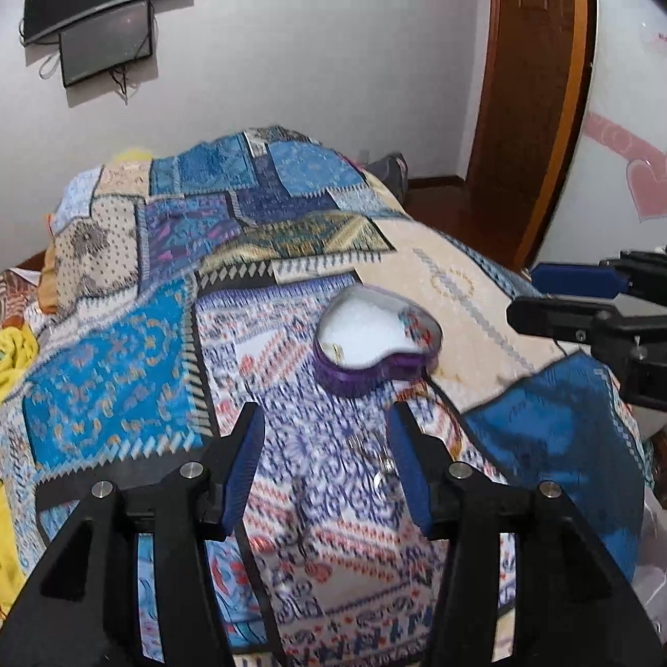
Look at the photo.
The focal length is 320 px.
Operator: Looking at the purple heart-shaped jewelry box, how wide is it? Tell me briefly.
Robot: About 3.8 inches.
Operator: The purple heart-shaped jewelry box and the brown door: which of them is farther from the lens? Answer in a sentence.
Robot: I'd go with the brown door.
Operator: Tell me how far into the scene the patterned bedspread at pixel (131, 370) sits, measured from the camera. Tell me briefly.
Robot: About 9.6 inches.
